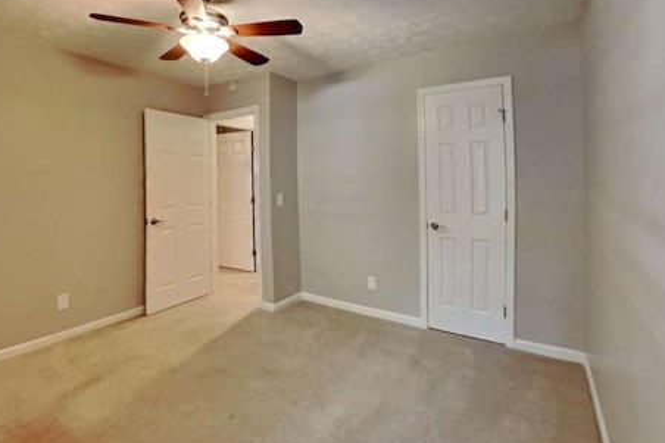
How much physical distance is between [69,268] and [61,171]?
83cm

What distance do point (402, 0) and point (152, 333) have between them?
3.23 meters

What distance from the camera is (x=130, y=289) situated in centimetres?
345

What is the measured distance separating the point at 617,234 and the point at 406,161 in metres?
1.85

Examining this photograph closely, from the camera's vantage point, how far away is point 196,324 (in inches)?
131

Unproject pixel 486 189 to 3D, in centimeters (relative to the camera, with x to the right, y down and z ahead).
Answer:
(120, -28, 293)

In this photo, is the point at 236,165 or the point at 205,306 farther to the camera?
the point at 236,165

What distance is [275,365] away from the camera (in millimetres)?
2657

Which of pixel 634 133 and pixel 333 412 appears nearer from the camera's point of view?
pixel 634 133

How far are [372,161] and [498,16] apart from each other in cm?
149

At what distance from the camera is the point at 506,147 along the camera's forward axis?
281cm

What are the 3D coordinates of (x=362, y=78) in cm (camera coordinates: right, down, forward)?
(28, -138, 337)

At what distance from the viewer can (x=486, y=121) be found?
2.86 metres

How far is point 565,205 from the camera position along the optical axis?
106 inches

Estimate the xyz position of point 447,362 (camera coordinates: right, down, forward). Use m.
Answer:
(0.80, 0.98, 2.75)

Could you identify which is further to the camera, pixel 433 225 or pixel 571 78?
pixel 433 225

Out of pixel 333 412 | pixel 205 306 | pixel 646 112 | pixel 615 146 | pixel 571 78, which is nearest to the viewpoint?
pixel 646 112

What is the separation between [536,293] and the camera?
2.86 metres

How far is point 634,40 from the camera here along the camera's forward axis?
1174mm

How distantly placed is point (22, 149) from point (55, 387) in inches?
69.0

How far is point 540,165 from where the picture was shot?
2.73 metres

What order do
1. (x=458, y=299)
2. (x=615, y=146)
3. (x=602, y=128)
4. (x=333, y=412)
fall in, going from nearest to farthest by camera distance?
(x=615, y=146), (x=602, y=128), (x=333, y=412), (x=458, y=299)

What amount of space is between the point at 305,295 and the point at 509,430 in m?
2.30
